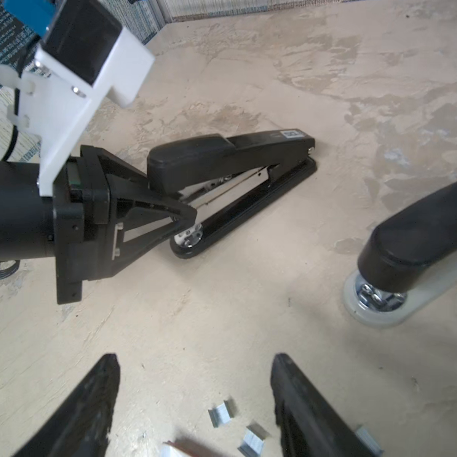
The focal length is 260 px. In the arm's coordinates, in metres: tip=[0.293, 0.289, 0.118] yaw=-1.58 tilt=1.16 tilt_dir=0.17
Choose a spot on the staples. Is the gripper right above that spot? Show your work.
Staples: at (222, 413)
Going straight down, the gripper lands at: (251, 400)
Gap right in the image ≈ -0.020 m
Gap up in the image ≈ -0.005 m
Image right, in the arm's axes = (cos(yaw), sin(yaw)) = (cos(-1.58), sin(-1.58)) = (-0.009, -1.000)
Image up, in the arm's axes = (-sin(yaw), cos(yaw)) = (1.000, -0.009)
Move = gap right × image right + gap up × image up = -0.020 × (-0.009, -1.000) + (-0.005) × (1.000, -0.009) = (-0.005, 0.020) m
Target = tip + move = (0.293, 0.289) + (-0.005, 0.020) = (0.288, 0.309) m
Length of the move = √((-0.005)² + 0.020²) = 0.021 m
Lined up (within 0.02 m)? 0.021 ≥ 0.02, so no
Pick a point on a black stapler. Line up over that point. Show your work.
Black stapler: at (232, 166)
Going straight down, the gripper lands at: (251, 400)
Gap right in the image ≈ 0.020 m (measured in the arm's xy plane; from this camera angle, the point appears left of the landing spot)
Gap up in the image ≈ 0.141 m
Image right, in the arm's axes = (cos(yaw), sin(yaw)) = (cos(-1.58), sin(-1.58)) = (-0.009, -1.000)
Image up, in the arm's axes = (-sin(yaw), cos(yaw)) = (1.000, -0.009)
Move = gap right × image right + gap up × image up = 0.020 × (-0.009, -1.000) + 0.141 × (1.000, -0.009) = (0.141, -0.021) m
Target = tip + move = (0.293, 0.289) + (0.141, -0.021) = (0.434, 0.268) m
Length of the move = √(0.141² + (-0.021)²) = 0.143 m
Lined up before moving (within 0.02 m)? 0.143 ≥ 0.02, so no
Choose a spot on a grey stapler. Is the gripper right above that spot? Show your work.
Grey stapler: at (450, 237)
Going straight down, the gripper lands at: (251, 400)
Gap right in the image ≈ 0.115 m
Gap up in the image ≈ 0.049 m
Image right, in the arm's axes = (cos(yaw), sin(yaw)) = (cos(-1.58), sin(-1.58)) = (-0.009, -1.000)
Image up, in the arm's axes = (-sin(yaw), cos(yaw)) = (1.000, -0.009)
Move = gap right × image right + gap up × image up = 0.115 × (-0.009, -1.000) + 0.049 × (1.000, -0.009) = (0.048, -0.115) m
Target = tip + move = (0.293, 0.289) + (0.048, -0.115) = (0.341, 0.174) m
Length of the move = √(0.048² + (-0.115)²) = 0.125 m
Lined up (within 0.02 m)? 0.125 ≥ 0.02, so no
